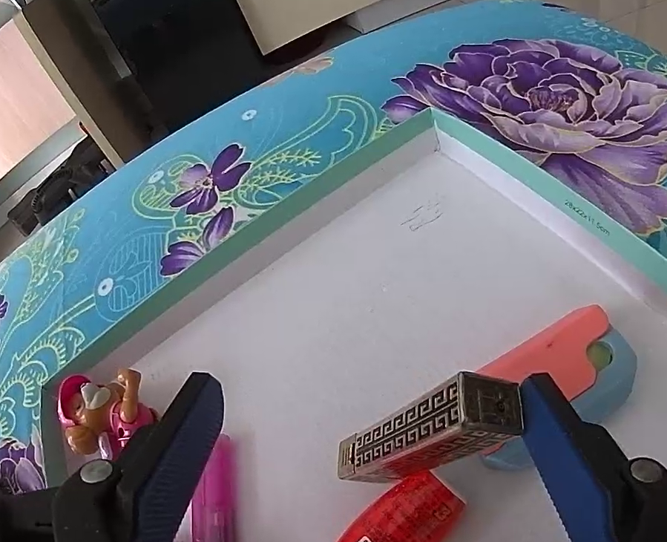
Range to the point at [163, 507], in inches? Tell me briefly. Depth: 2.9 inches.
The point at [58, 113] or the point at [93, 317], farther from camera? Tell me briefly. It would be the point at [58, 113].
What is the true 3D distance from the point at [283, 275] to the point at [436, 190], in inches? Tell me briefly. I'd say 3.8 inches.
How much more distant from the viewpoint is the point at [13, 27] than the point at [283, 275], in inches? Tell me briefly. That's about 26.7 inches.
